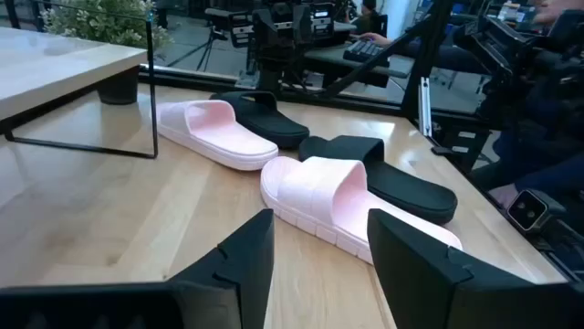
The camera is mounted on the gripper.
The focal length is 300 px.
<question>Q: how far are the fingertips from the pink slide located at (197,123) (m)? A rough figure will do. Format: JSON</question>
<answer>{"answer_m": 0.40}</answer>
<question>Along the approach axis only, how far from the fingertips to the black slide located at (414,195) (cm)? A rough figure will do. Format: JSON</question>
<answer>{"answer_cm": 25}</answer>
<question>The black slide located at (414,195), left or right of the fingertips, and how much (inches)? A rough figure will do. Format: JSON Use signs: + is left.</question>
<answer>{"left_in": -6}</answer>
